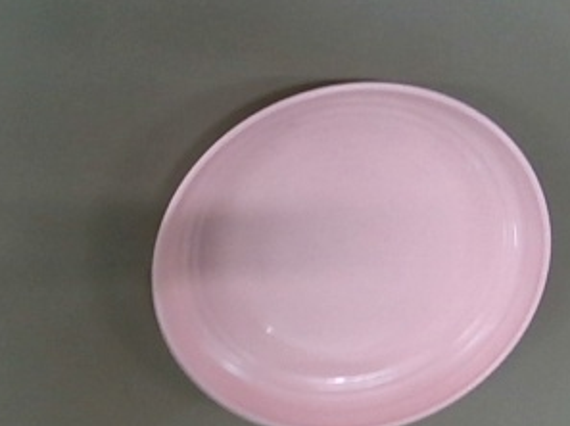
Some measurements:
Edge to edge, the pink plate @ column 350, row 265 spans 19.5 cm.
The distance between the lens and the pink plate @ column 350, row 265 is 39.0 cm.
